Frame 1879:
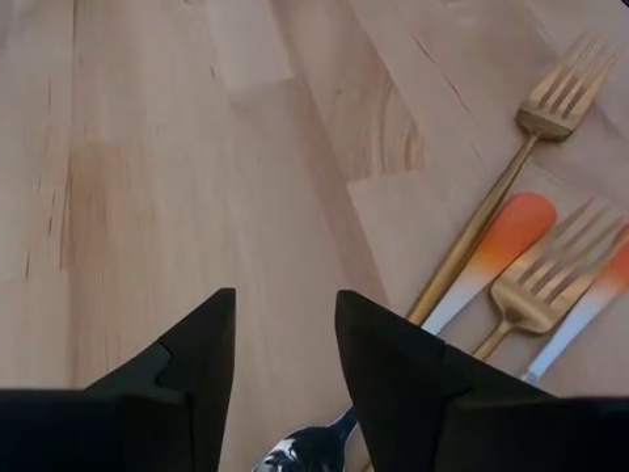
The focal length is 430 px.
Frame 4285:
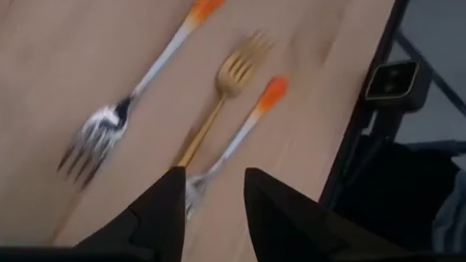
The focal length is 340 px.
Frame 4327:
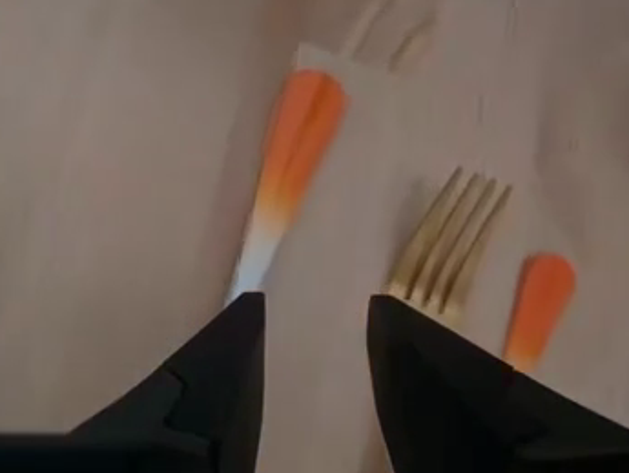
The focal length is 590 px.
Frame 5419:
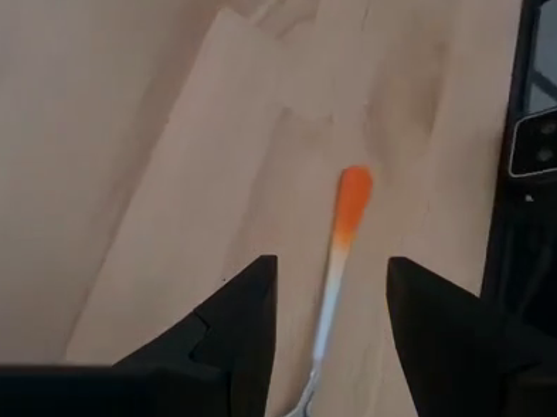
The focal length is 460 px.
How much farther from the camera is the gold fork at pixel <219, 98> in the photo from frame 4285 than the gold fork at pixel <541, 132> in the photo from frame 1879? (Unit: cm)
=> 7.0 centimetres
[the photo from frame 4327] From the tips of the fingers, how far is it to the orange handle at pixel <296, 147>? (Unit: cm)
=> roughly 8.6 centimetres
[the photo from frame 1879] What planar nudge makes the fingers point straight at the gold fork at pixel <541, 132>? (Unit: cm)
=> 13.4 centimetres right and 3.4 centimetres up
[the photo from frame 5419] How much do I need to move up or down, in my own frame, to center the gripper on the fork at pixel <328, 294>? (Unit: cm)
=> 6.2 centimetres down
